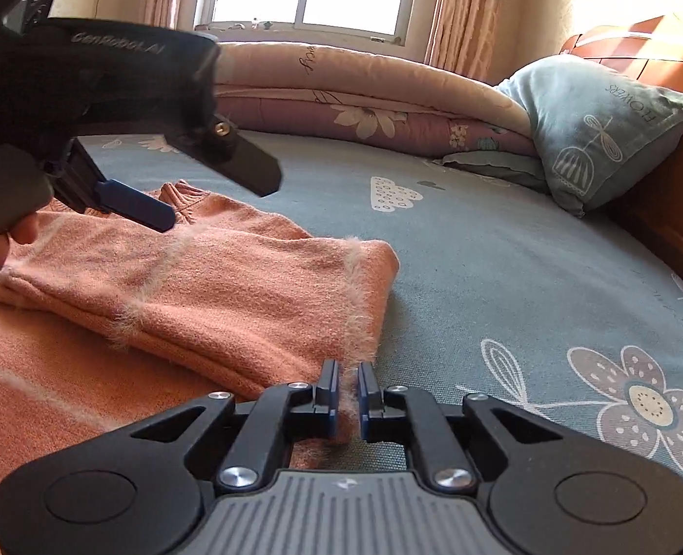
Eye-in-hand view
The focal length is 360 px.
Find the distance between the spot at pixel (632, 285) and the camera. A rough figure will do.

About 35 cm

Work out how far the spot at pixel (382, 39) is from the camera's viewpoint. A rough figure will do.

About 193 cm

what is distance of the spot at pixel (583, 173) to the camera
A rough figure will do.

About 55 cm

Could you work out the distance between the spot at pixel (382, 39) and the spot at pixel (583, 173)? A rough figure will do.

About 191 cm

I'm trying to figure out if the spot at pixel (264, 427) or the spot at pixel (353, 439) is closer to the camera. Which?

The spot at pixel (264, 427)

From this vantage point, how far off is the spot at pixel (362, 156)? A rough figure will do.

About 62 cm

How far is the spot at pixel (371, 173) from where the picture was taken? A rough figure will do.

About 52 cm

